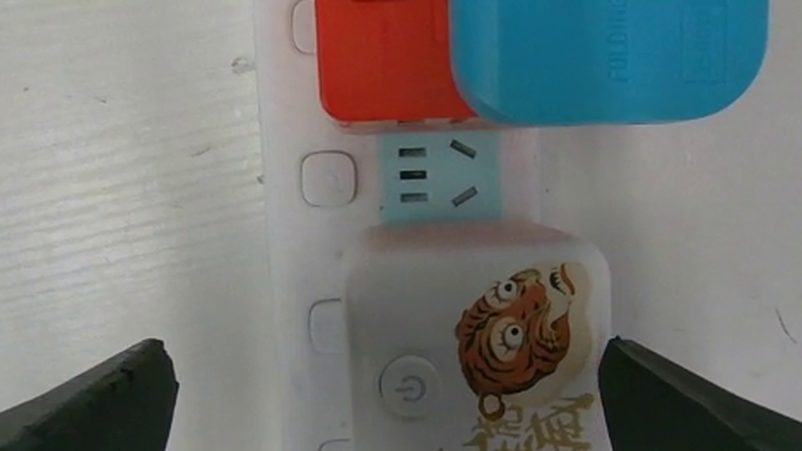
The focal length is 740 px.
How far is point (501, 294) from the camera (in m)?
0.151
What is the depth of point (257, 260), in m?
0.236
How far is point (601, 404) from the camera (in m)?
0.155
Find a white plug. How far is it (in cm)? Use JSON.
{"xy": [476, 298], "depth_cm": 15.1}
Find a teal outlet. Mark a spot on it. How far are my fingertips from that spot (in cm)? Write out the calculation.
Where the fingertips would meet: pixel (387, 358), depth ≈ 14.9 cm
Teal outlet: pixel (440, 169), depth ≈ 20.5 cm
Forward = object depth - fingertip depth = 20.5 - 14.9 = 5.6 cm
Right of the fingertips ≈ 1.4 cm
Down from the fingertips ≈ -4.5 cm
Total distance = sqrt(forward^2 + right^2 + down^2) = sqrt(5.6^2 + 1.4^2 + (-4.5)^2) = 7.3 cm
